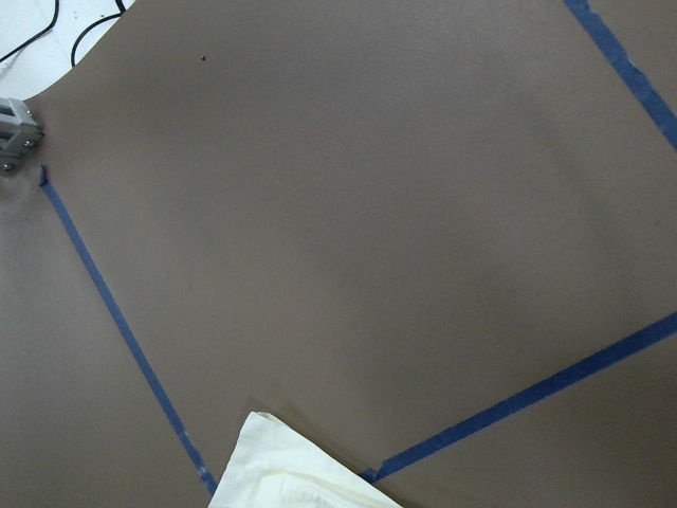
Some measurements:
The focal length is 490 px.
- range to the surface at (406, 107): 32.0cm
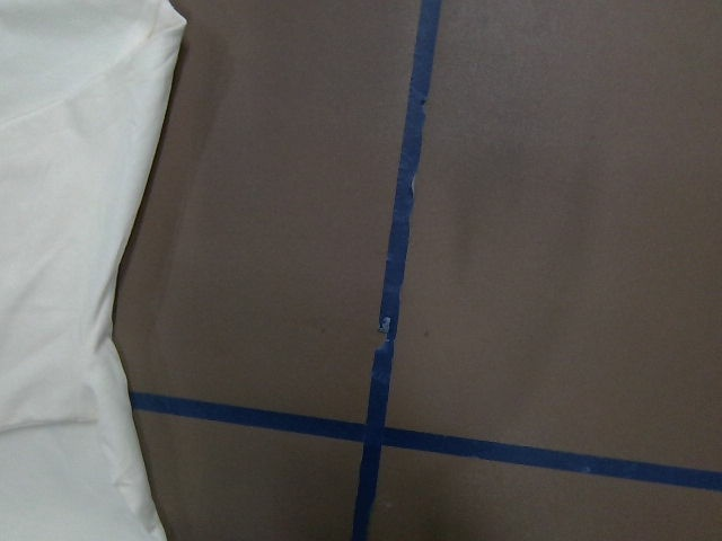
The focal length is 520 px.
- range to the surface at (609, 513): 27.2cm
